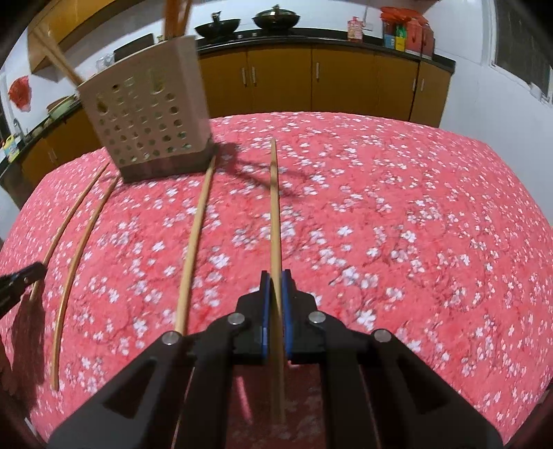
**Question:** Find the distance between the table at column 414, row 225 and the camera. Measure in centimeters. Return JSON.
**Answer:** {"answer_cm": 15.4}

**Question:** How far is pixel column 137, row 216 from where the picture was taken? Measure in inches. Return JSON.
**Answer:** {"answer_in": 6.9}

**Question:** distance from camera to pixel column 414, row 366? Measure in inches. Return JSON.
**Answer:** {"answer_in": 1.9}

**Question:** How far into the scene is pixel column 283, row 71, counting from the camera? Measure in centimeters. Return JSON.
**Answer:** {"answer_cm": 101.4}

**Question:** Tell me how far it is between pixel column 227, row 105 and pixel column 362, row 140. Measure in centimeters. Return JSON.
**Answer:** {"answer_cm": 117.9}

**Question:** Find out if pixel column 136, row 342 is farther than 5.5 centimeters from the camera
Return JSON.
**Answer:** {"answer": true}

